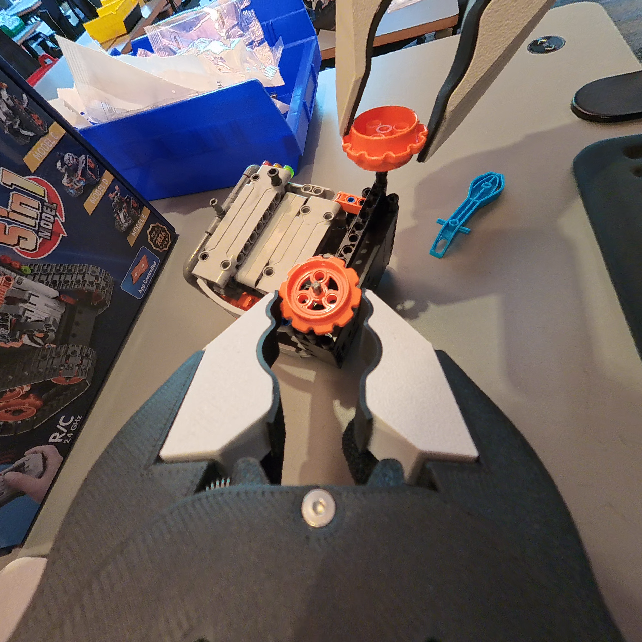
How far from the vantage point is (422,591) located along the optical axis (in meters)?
0.040

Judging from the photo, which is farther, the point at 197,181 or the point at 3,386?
the point at 197,181

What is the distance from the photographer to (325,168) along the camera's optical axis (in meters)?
0.313

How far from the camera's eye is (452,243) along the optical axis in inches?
9.09

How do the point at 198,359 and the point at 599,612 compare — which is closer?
the point at 599,612

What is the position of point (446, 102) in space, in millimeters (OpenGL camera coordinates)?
(53, 92, -113)

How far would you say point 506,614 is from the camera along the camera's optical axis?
0.038 metres

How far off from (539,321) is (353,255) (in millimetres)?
144

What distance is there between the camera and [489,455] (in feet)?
0.201

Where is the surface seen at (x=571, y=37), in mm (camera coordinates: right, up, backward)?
(279, 315, -300)

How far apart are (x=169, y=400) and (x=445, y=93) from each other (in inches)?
6.12

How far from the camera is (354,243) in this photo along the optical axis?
0.493ft

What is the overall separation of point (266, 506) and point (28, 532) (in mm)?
315

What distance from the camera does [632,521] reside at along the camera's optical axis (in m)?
0.137

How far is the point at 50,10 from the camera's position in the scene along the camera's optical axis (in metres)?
2.748

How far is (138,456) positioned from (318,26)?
6.071 feet

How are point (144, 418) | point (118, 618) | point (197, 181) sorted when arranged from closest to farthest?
point (118, 618) < point (144, 418) < point (197, 181)

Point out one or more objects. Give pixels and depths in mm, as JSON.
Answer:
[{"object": "orange toothed wheel", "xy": [319, 295], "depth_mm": 127}, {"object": "blue bin", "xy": [208, 139], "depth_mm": 282}, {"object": "printed toy box", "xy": [69, 278], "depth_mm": 227}, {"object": "grey table", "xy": [486, 312], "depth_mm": 199}, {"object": "grey-and-black brick model", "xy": [278, 229], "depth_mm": 168}]
